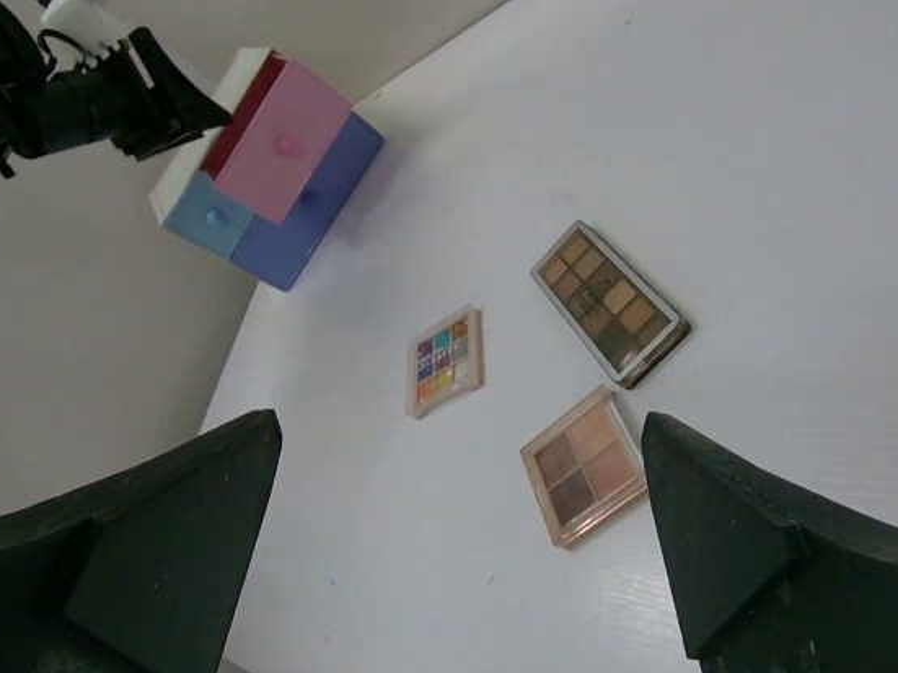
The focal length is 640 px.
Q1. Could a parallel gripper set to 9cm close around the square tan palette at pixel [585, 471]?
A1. Yes

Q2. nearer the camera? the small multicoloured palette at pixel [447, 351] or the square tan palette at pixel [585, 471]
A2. Looks like the square tan palette.

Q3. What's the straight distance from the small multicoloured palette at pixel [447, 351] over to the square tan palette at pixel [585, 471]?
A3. About 17.7cm.

